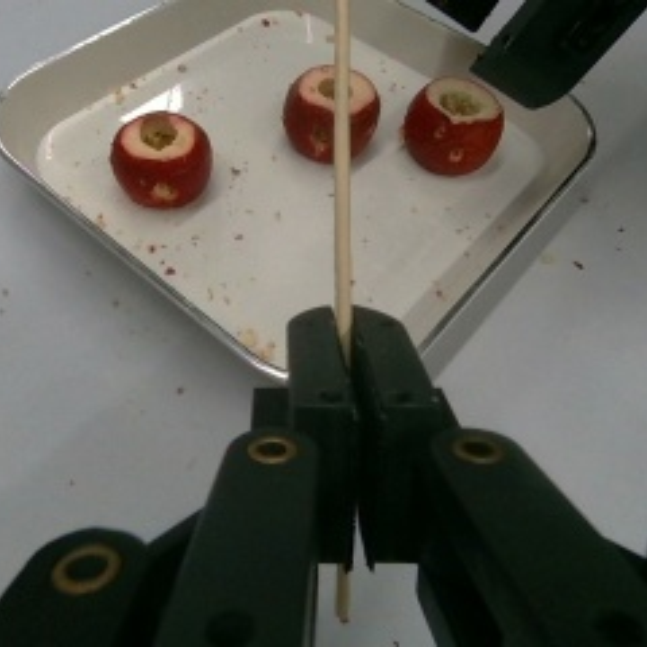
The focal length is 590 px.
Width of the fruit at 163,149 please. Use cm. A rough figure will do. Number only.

3

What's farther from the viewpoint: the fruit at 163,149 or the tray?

tray

